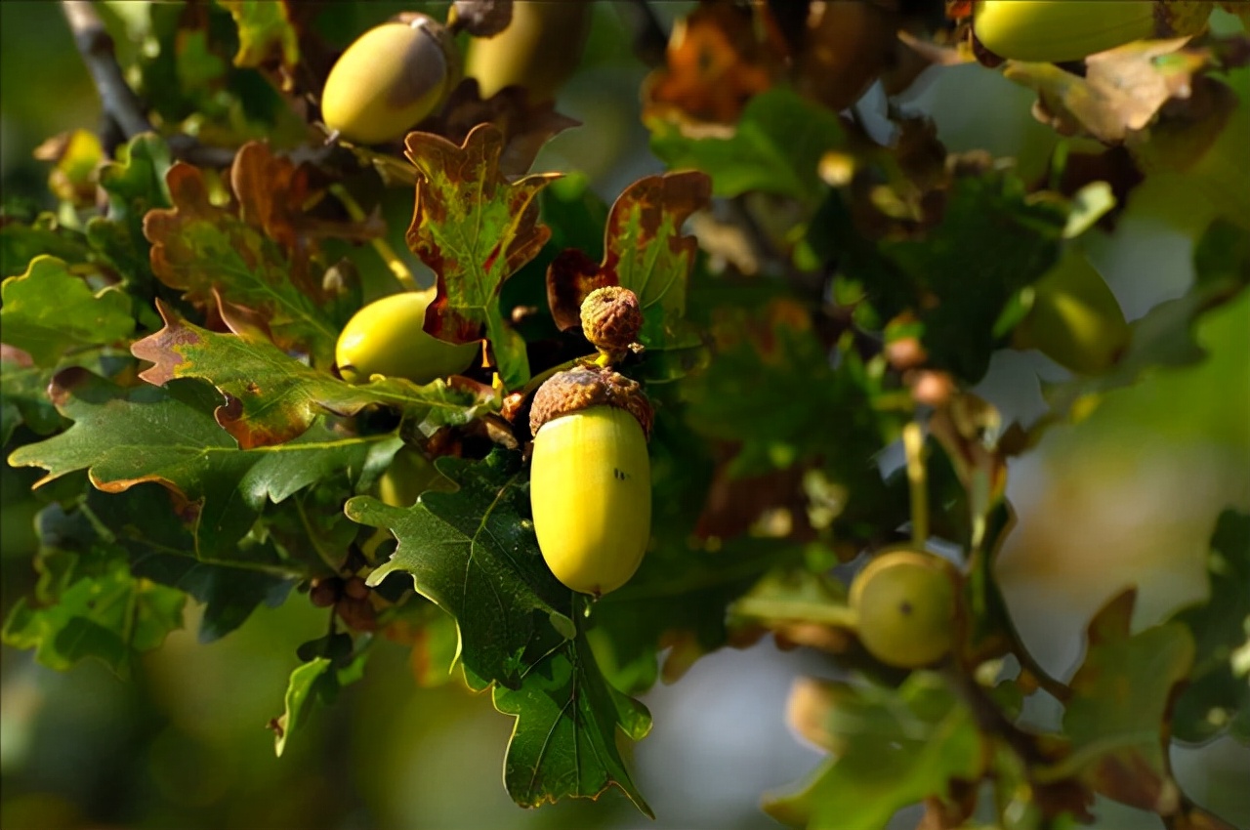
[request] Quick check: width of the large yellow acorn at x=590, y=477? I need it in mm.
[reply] 14
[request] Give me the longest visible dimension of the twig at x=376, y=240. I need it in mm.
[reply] 20
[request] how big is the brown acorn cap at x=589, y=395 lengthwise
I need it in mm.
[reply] 14
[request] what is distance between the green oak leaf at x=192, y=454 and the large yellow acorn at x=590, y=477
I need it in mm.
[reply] 54
